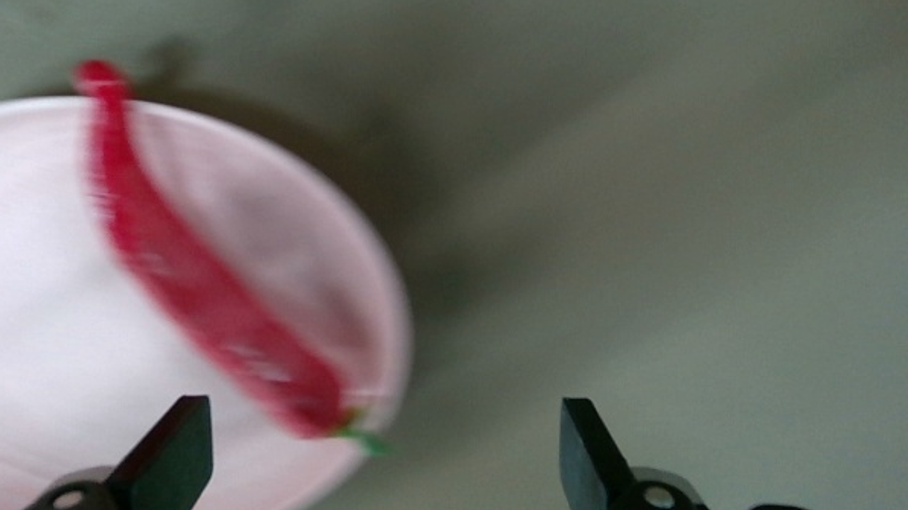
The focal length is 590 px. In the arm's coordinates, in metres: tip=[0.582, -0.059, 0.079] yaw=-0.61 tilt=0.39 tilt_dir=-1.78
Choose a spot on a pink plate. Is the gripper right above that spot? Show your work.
Pink plate: pixel (25, 335)
Spot straight below the gripper: (370, 286)
Error right in the image: about -0.132 m
Error up in the image: about -0.018 m
Image right, in the arm's axes = (cos(yaw), sin(yaw)) = (cos(-0.61), sin(-0.61)) = (0.820, -0.573)
Image up, in the arm's axes = (-sin(yaw), cos(yaw)) = (0.573, 0.820)
Move = error right * image right + error up * image up = -0.132 * (0.820, -0.573) + (-0.018) * (0.573, 0.820) = (-0.119, 0.061) m
Goal = tip + move = (0.582, -0.059) + (-0.119, 0.061) = (0.463, 0.002) m
Distance to move = sqrt((-0.119)^2 + 0.061^2) = 0.134 m
Lined up (within 0.02 m)? 0.134 >= 0.02, so no
